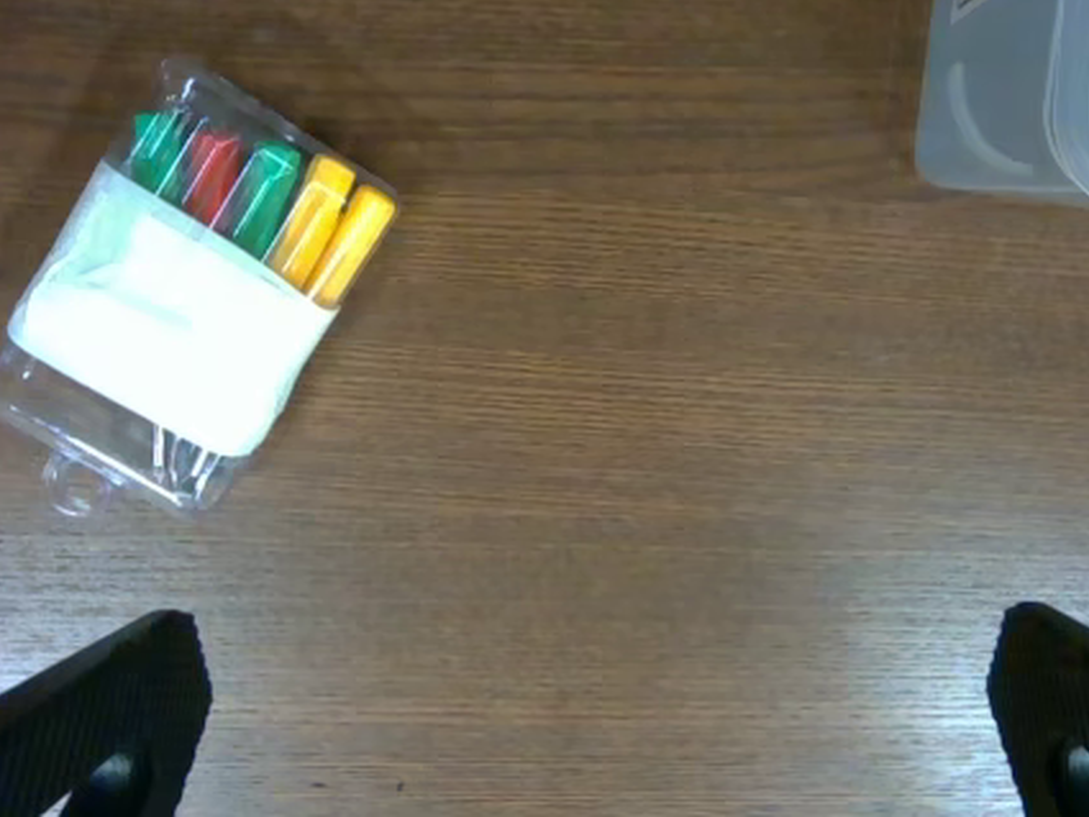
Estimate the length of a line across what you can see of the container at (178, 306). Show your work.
True size ≈ 6.8 cm
Edge pixels: (55, 244), (292, 382)
Size in the image = √((292 - 55)² + (382 - 244)²) = 274 px
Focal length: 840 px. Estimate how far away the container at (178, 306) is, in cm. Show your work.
Distance from the camera = focal length · true size / size in the image = 840 · 6.8 / 274 = 20.8 cm
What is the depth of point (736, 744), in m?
0.27
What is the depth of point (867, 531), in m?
0.26
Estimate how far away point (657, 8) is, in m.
0.24
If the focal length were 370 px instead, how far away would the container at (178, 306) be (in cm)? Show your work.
Distance from the camera = focal length · true size / size in the image = 370 · 6.8 / 274 = 9.2 cm
